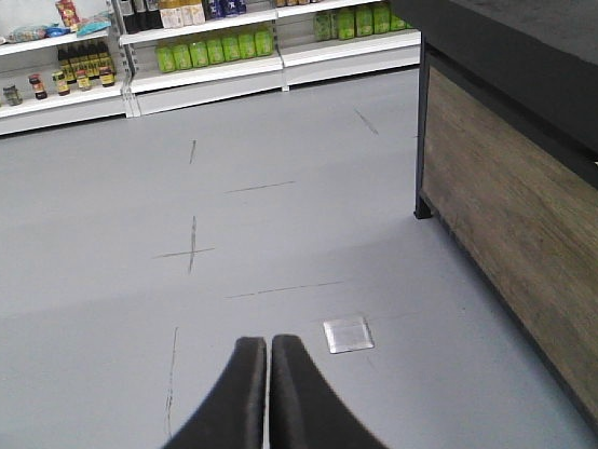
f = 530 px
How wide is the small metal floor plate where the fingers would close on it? 0.12 m
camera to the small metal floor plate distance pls 1.43 m
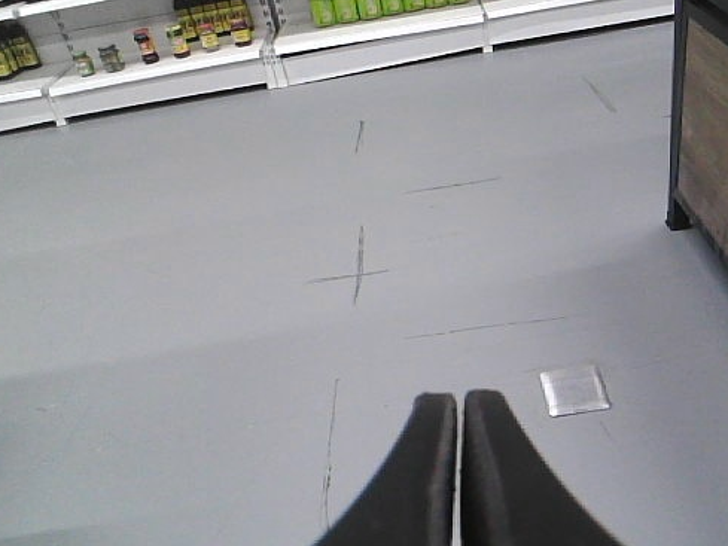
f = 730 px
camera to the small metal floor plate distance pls 1.42 m
